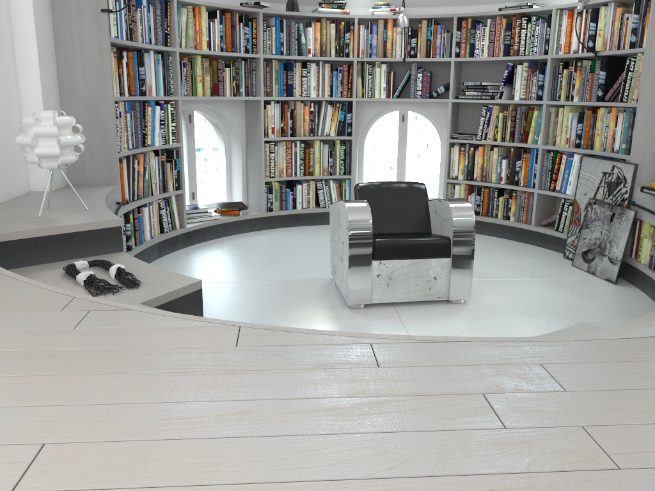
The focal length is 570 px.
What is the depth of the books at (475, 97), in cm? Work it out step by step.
Opposite edges: (455, 98), (495, 96)
True span ≈ 38.6 cm
Span in pixels = √((495 − 455)² + (98 − 96)²) = 40 px
Depth = focal length × true span / span in pixels = 570 × 38.6 / 40 = 550.0 cm
